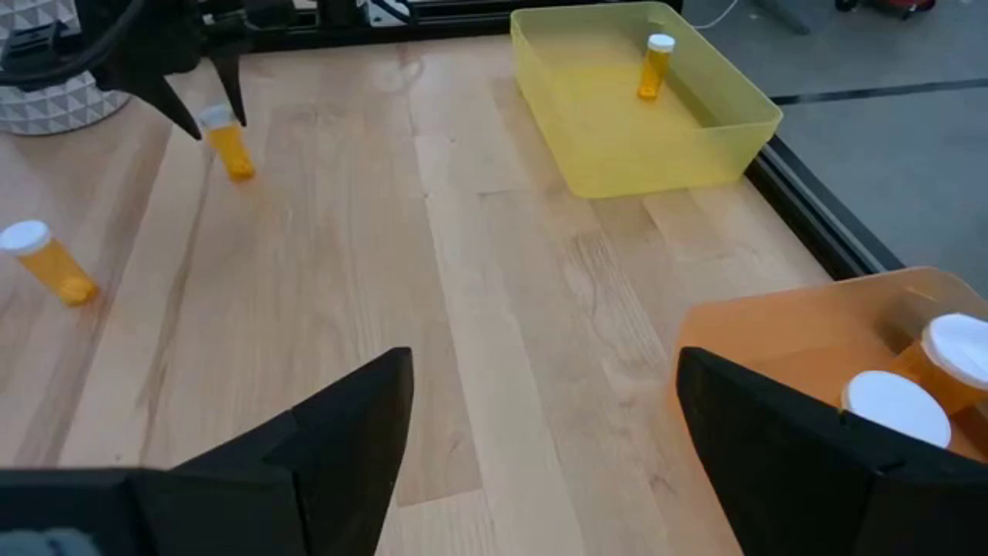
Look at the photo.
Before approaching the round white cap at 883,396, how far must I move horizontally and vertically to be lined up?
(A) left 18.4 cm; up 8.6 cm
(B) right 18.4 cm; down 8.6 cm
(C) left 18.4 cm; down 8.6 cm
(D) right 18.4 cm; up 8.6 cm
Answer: (B) right 18.4 cm; down 8.6 cm
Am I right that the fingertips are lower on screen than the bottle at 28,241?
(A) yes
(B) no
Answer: (A) yes
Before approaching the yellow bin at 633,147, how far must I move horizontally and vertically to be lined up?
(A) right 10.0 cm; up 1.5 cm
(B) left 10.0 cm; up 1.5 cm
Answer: (A) right 10.0 cm; up 1.5 cm
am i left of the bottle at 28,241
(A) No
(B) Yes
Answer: (A) No
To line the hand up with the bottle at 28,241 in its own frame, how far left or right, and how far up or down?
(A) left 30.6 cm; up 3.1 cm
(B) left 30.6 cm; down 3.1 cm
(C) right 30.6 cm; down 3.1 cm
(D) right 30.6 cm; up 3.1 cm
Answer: (B) left 30.6 cm; down 3.1 cm
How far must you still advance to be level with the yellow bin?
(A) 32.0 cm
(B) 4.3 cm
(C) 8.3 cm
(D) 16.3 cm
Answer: (A) 32.0 cm
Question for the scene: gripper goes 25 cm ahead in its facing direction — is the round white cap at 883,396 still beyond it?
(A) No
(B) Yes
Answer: (A) No
